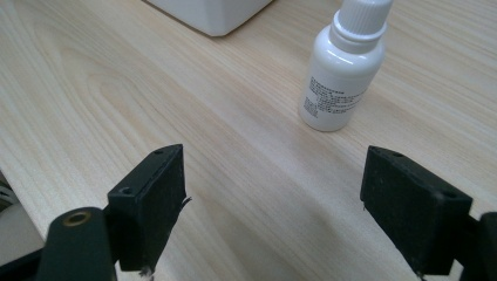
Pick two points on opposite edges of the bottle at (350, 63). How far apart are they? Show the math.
True span ≈ 2.7 cm
Edge pixels: (312, 54), (376, 70)
Span in pixels = √((376 − 312)² + (70 − 54)²) = 66 px
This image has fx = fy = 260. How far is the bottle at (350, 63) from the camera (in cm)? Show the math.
Distance = focal length × true span / span in pixels = 260 × 2.7 / 66 = 10.6 cm
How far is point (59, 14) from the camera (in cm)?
20.1
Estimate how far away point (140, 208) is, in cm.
6.2
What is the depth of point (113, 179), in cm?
13.6
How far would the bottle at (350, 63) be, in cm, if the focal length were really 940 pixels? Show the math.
Distance = focal length × true span / span in pixels = 940 × 2.7 / 66 = 38.5 cm
